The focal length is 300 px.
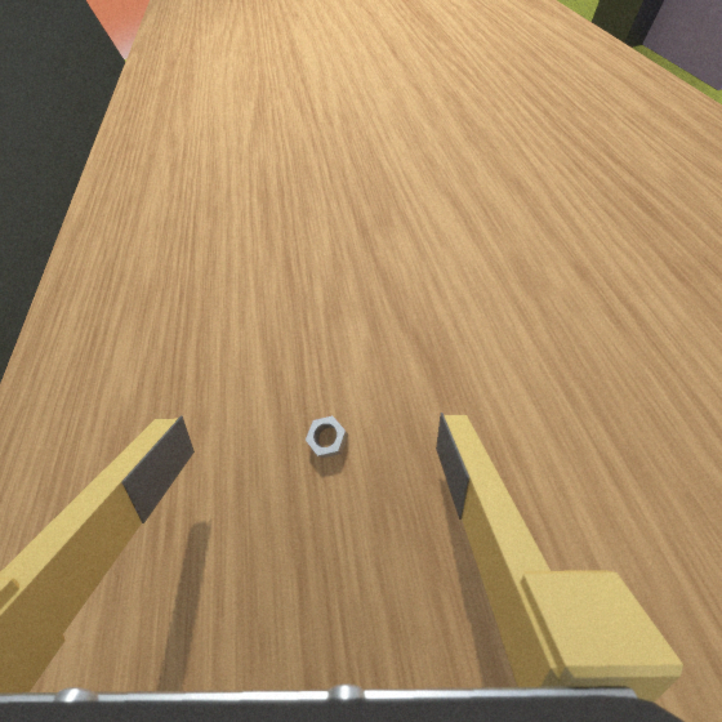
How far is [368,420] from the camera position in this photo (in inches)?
5.61

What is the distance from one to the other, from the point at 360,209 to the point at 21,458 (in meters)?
0.248

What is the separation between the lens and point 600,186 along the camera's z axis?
0.184 meters

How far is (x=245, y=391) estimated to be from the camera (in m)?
0.160

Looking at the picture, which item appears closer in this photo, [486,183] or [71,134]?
[486,183]

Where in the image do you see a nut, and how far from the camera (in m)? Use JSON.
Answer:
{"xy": [317, 431], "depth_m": 0.139}

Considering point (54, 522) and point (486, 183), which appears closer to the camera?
point (54, 522)

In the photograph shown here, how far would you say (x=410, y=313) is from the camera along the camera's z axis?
0.541ft

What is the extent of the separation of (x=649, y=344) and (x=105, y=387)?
0.939ft

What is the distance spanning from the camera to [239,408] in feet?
0.511

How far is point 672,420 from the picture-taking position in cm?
12.3

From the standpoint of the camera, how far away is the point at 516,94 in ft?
0.788

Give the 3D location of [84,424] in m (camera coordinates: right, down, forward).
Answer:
(-0.153, 0.035, 0.166)

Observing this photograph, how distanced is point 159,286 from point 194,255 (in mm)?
32

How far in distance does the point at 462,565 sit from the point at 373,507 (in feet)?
0.127

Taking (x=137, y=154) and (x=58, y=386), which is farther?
(x=137, y=154)

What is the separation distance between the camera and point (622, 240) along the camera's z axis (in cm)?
16.5

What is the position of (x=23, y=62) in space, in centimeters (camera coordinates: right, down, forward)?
(-68.4, -60.6, 60.7)
